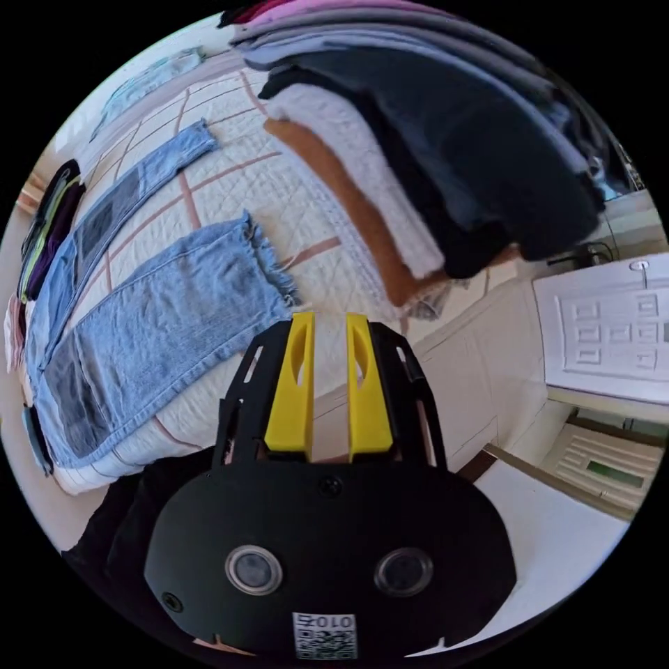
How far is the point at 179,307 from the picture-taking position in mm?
179

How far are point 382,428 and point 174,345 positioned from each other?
23.4 cm

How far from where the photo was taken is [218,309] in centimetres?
18.9

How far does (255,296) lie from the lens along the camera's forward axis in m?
0.20

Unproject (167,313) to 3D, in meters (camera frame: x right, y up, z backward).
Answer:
(-0.193, 0.031, -0.175)

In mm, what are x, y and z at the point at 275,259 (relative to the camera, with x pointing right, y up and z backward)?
(-64, 88, -197)

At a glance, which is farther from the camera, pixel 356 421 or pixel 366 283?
pixel 366 283

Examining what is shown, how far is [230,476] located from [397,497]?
0.157ft

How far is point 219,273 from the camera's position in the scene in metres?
0.18

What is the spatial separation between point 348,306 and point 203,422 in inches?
9.11

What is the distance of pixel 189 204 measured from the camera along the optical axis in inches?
6.80

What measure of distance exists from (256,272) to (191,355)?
4.68 inches

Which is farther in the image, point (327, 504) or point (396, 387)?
point (396, 387)

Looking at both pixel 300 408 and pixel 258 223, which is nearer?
pixel 300 408

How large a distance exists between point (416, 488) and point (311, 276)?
0.20m

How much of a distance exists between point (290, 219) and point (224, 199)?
94mm

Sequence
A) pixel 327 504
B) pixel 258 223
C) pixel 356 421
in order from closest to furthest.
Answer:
pixel 327 504 → pixel 356 421 → pixel 258 223

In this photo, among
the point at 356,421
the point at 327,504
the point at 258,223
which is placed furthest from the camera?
the point at 258,223

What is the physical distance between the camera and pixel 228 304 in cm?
19.1

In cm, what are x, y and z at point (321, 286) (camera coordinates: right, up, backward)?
(-1.4, 5.9, -20.8)

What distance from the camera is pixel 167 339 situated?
177mm

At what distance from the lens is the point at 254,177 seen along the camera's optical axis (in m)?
0.18

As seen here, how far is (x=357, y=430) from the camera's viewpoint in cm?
6.4
